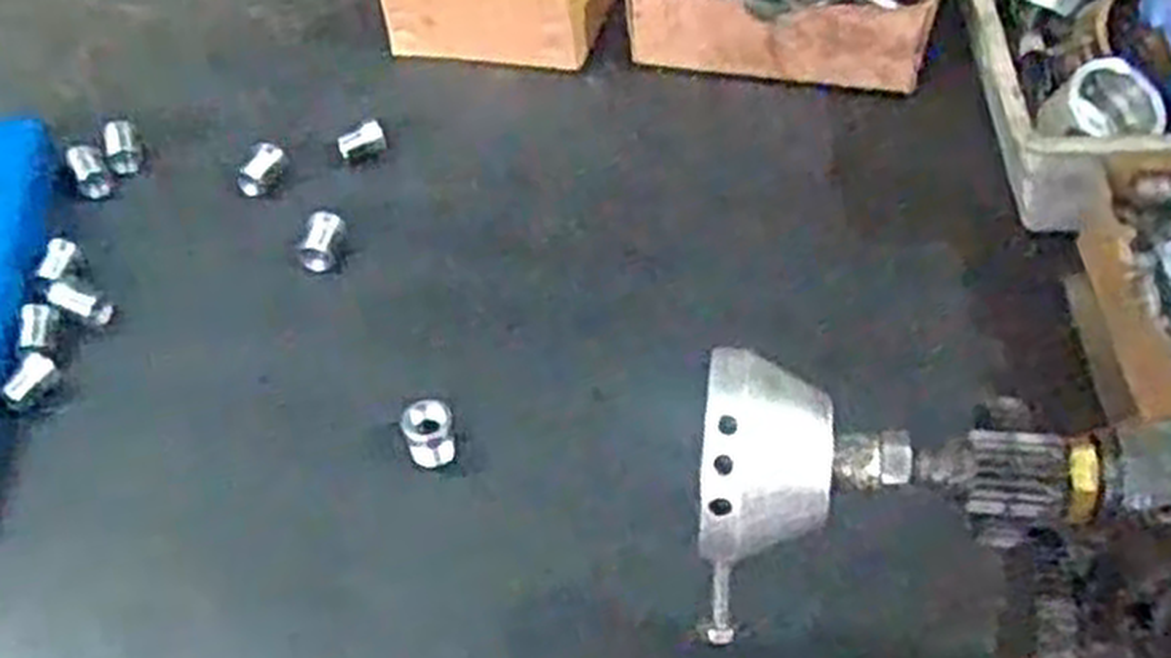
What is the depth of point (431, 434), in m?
0.491
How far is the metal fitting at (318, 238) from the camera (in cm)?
58.8
